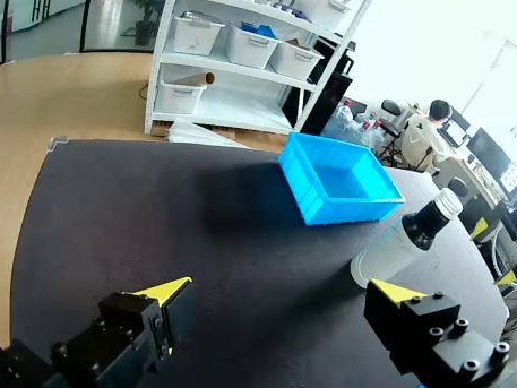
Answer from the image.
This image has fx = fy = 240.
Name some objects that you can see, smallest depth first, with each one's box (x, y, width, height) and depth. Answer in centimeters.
clear bottle: [351, 188, 111, 100]; 28.0 cm
blue plastic bin: [279, 132, 126, 93]; 51.3 cm
white storage bin: [173, 16, 52, 39]; 107.2 cm
white metal shelf: [160, 45, 156, 47]; 120.1 cm
white storage bin: [226, 25, 55, 44]; 121.9 cm
cardboard tube: [171, 72, 44, 14]; 127.8 cm
white storage bin: [155, 78, 52, 36]; 132.0 cm
white storage bin: [270, 42, 54, 38]; 132.9 cm
white metal shelf: [153, 86, 140, 47]; 161.3 cm
office chair: [378, 100, 25, 67]; 220.4 cm

